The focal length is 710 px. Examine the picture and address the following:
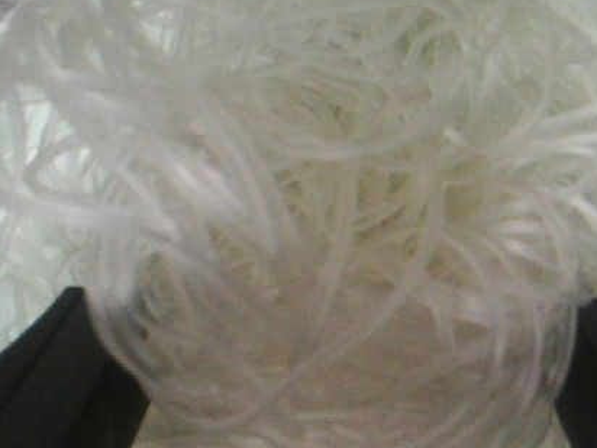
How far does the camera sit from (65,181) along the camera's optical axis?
5.07 inches

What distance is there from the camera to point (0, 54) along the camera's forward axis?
13.8 cm

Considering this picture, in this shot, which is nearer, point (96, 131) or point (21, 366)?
point (21, 366)

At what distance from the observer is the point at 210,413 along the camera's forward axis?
102 mm

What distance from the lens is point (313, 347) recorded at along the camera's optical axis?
3.97 inches

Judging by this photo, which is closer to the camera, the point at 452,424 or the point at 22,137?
the point at 452,424

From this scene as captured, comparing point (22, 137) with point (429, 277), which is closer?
point (429, 277)

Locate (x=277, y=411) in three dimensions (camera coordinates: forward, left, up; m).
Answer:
(0.101, 0.003, -0.026)

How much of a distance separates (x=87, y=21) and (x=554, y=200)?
3.26 inches

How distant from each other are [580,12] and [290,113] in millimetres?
61

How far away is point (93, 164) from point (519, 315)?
0.228 feet

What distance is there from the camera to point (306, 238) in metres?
0.104

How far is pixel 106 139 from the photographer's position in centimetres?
10.7

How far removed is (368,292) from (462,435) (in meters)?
0.024

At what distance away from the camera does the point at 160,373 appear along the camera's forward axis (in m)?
0.100

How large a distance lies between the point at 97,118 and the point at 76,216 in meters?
0.017

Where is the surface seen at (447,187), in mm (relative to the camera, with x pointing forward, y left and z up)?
(108, -23, 6)

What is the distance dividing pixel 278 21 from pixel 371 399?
6.4 centimetres

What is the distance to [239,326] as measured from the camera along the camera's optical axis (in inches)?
3.96

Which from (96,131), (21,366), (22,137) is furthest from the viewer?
(22,137)

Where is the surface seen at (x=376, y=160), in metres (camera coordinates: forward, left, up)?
(0.108, -0.012, 0.010)

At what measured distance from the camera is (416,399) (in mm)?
100

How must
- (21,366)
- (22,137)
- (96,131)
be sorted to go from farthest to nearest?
(22,137)
(96,131)
(21,366)
